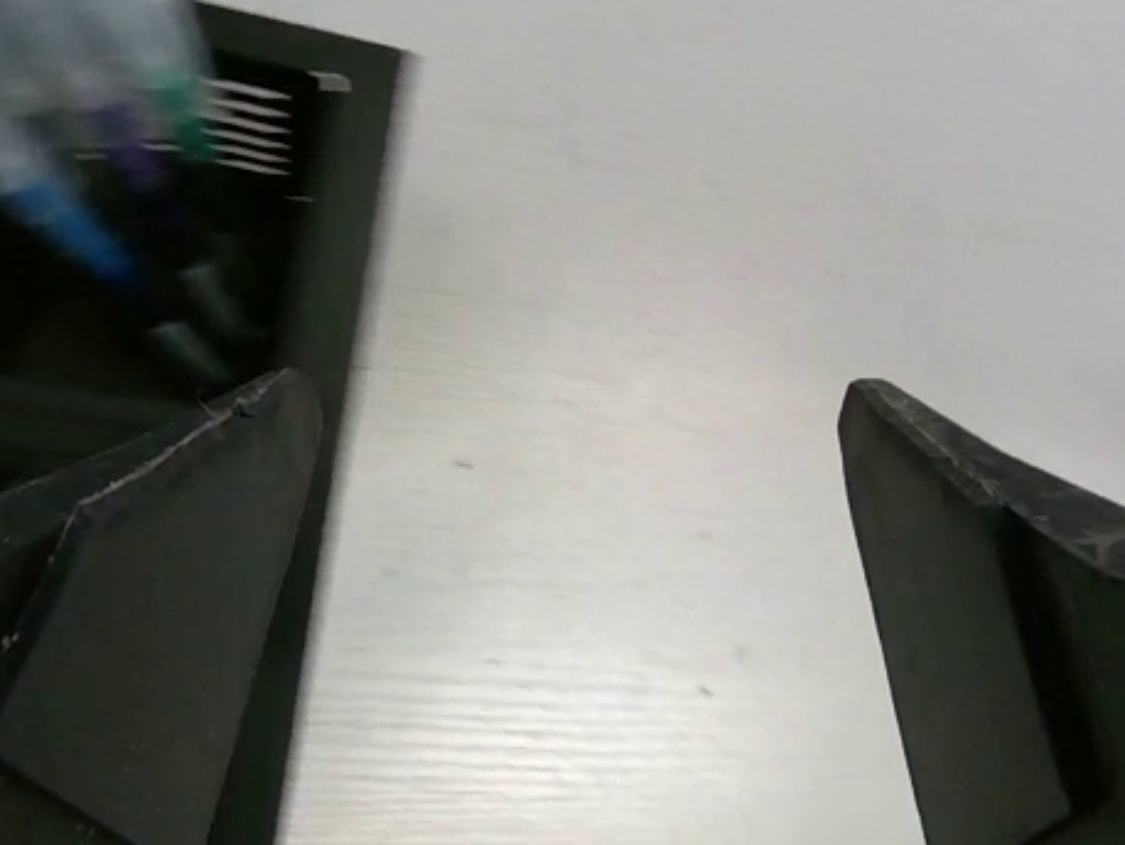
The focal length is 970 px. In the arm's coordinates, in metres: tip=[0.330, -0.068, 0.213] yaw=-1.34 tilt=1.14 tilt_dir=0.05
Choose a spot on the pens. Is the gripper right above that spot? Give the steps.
Pens: pixel (74, 217)
Spot straight below the gripper: (382, 455)
Error right in the image ≈ -0.086 m
Error up in the image ≈ 0.044 m
Image right, in the arm's axes = (cos(yaw), sin(yaw)) = (cos(-1.34), sin(-1.34)) = (0.229, -0.973)
Image up, in the arm's axes = (-sin(yaw), cos(yaw)) = (0.973, 0.229)
Move = error right × image right + error up × image up = -0.086 × (0.229, -0.973) + 0.044 × (0.973, 0.229) = (0.023, 0.094) m
New position = tip + move = (0.330, -0.068) + (0.023, 0.094) = (0.353, 0.026) m
Length of the move = √(0.023² + 0.094²) = 0.097 m
Lined up (within 0.02 m)? 0.097 ≥ 0.02, so no
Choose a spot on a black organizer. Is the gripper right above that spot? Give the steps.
Black organizer: pixel (345, 256)
Spot straight below the gripper: (382, 455)
Error right in the image ≈ -0.030 m
Error up in the image ≈ 0.035 m
Image right, in the arm's axes = (cos(yaw), sin(yaw)) = (cos(-1.34), sin(-1.34)) = (0.229, -0.973)
Image up, in the arm's axes = (-sin(yaw), cos(yaw)) = (0.973, 0.229)
Move = error right × image right + error up × image up = -0.030 × (0.229, -0.973) + 0.035 × (0.973, 0.229) = (0.027, 0.037) m
New position = tip + move = (0.330, -0.068) + (0.027, 0.037) = (0.357, -0.031) m
Length of the move = √(0.027² + 0.037²) = 0.046 m
Lined up (within 0.02 m)? 0.046 ≥ 0.02, so no
